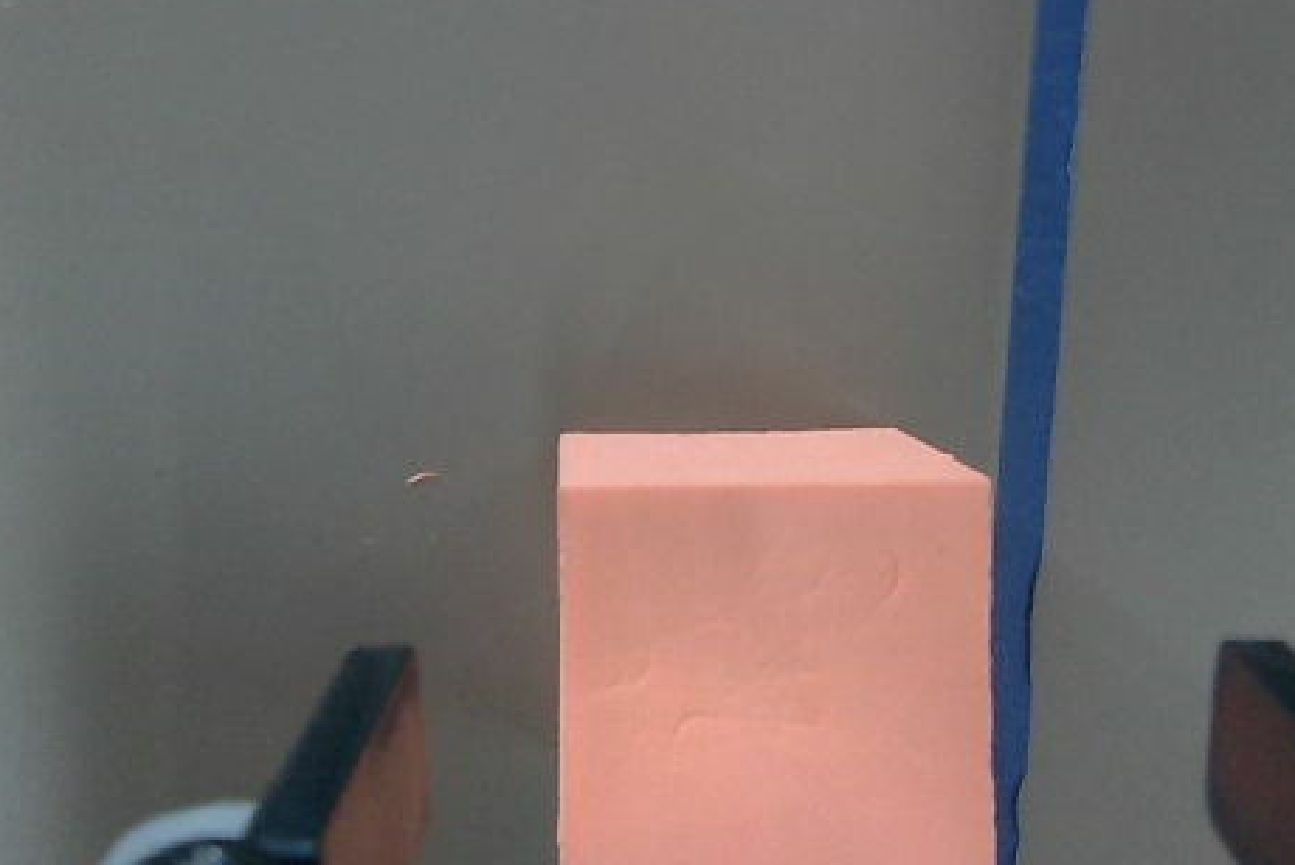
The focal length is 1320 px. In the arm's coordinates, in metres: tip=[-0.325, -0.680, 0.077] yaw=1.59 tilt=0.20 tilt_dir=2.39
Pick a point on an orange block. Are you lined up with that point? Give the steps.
Orange block: pixel (772, 595)
Going straight down, the gripper lands at: (782, 633)
Error right in the picture ≈ -0.001 m
Error up in the picture ≈ 0.006 m
Picture right, in the arm's axes = (cos(yaw), sin(yaw)) = (cos(1.59), sin(1.59)) = (-0.019, 1.000)
Picture up, in the arm's axes = (-sin(yaw), cos(yaw)) = (-1.000, -0.019)
Move = error right × picture right + error up × picture up = -0.001 × (-0.019, 1.000) + 0.006 × (-1.000, -0.019) = (-0.006, -0.001) m
Goal = tip + move = (-0.325, -0.680) + (-0.006, -0.001) = (-0.331, -0.681) m
Length of the move = √((-0.006)² + (-0.001)²) = 0.006 m
Lined up (within 0.02 m)? 0.006 < 0.02, so yes
